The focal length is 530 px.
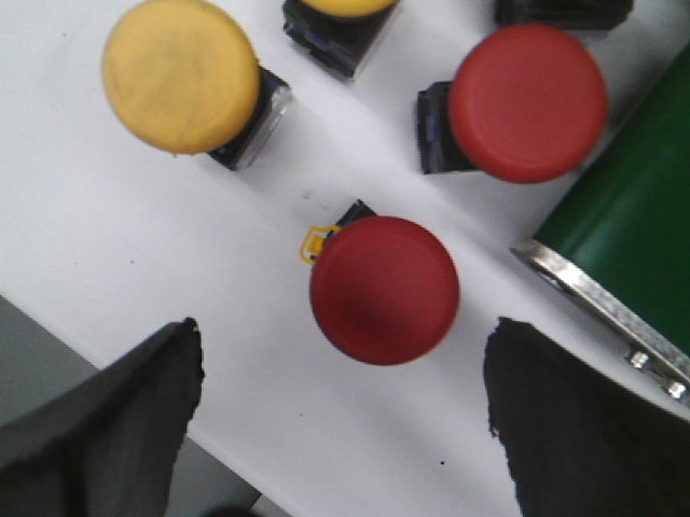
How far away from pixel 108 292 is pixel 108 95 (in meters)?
0.102

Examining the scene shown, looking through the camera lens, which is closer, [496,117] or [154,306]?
[496,117]

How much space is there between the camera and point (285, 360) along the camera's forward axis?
0.688ft

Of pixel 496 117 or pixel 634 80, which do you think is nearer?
pixel 496 117

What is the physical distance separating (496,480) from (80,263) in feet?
0.609

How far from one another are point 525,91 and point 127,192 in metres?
0.150

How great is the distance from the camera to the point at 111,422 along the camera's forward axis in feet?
0.253

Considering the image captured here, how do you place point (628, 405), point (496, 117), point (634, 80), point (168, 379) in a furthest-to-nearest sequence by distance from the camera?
point (634, 80) → point (496, 117) → point (168, 379) → point (628, 405)

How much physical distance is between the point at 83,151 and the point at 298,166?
0.268 ft

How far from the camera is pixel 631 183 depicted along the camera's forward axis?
13.5 centimetres

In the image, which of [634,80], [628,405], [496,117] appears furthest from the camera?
[634,80]

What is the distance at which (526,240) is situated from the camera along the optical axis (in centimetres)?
14.4

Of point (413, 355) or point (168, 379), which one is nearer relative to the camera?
point (168, 379)

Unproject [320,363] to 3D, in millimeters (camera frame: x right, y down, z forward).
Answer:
(-10, 51, 210)

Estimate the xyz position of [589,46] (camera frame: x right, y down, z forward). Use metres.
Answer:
(0.090, -0.070, 0.198)

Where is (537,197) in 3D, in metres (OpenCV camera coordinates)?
(0.074, -0.014, 0.205)

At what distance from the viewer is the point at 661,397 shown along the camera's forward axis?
212 millimetres

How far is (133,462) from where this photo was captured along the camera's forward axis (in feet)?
0.281

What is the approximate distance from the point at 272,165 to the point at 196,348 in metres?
0.098

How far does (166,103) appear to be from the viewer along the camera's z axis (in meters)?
0.129

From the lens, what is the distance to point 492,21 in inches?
7.80

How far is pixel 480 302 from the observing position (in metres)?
0.209
